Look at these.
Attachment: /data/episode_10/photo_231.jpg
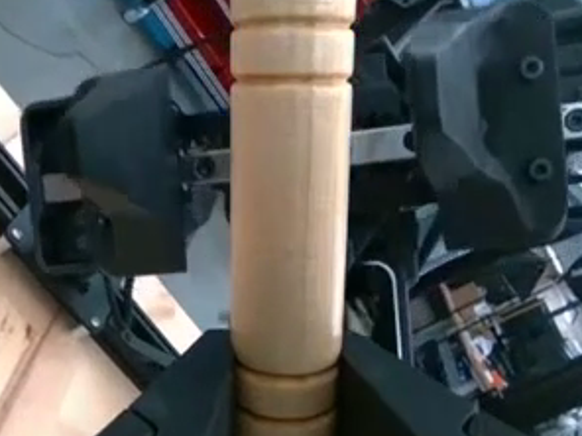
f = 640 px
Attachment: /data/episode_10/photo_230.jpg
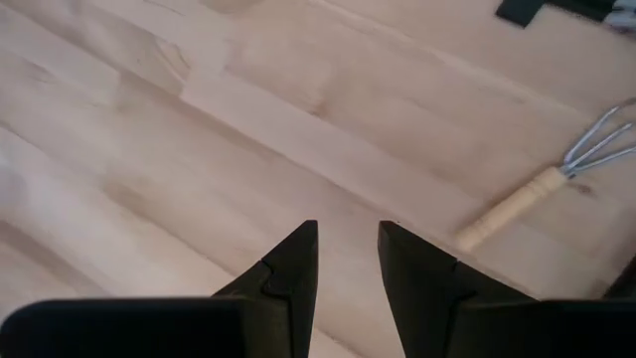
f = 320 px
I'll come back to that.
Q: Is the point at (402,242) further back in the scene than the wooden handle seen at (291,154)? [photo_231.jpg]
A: Yes.
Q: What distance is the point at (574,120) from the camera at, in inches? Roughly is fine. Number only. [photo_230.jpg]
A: 10
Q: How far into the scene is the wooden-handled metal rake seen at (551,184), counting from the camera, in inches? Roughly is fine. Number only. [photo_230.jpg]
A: 9
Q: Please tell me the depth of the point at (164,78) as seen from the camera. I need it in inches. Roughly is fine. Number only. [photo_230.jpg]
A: 13
